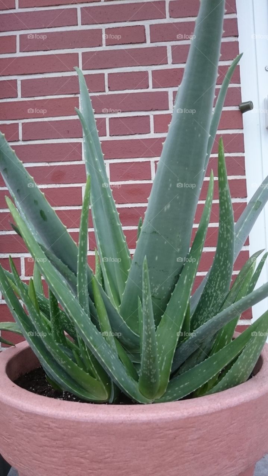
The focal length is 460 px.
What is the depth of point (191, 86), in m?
0.61
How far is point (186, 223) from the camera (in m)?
0.68
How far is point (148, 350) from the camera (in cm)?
63.7
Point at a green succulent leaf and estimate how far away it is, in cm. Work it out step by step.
Location: (104, 205)
Edges: (77, 68), (119, 302)
Span in the image = sqrt((119 - 77)^2 + (302 - 68)^2) = 238 px
Real span ≈ 44.0 cm
Depth = focal length * real span / span in the image = 460 * 44.0 / 238 = 85.0 cm
